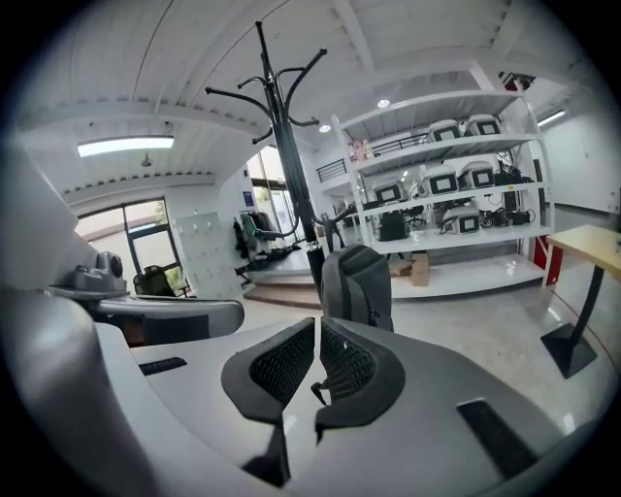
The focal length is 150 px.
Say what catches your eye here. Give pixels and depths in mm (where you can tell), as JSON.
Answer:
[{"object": "backpack", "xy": [357, 281]}, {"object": "rack", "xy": [291, 164], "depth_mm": 360}]

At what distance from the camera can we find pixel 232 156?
8.044ft

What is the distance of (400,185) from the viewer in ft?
3.948

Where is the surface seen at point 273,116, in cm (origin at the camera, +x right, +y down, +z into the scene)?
(-12.2, -37.2, 32.7)

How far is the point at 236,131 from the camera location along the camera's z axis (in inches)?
67.24

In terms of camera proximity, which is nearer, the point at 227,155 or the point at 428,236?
the point at 428,236

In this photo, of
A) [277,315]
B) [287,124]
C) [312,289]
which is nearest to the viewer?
[287,124]

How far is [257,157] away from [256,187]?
1.133 metres

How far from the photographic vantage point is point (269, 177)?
4.746 m

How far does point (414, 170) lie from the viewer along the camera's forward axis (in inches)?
52.85

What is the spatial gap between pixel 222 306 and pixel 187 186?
3869mm

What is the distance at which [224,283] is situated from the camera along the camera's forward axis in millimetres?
2765

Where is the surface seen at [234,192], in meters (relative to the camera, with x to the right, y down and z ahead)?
(-2.178, -1.465, 3.488)

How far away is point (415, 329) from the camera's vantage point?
1.006 m

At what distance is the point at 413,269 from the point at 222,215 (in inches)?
152.36

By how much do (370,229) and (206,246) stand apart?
294.4 cm

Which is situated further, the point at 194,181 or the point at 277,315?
the point at 194,181

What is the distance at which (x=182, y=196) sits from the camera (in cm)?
237.5
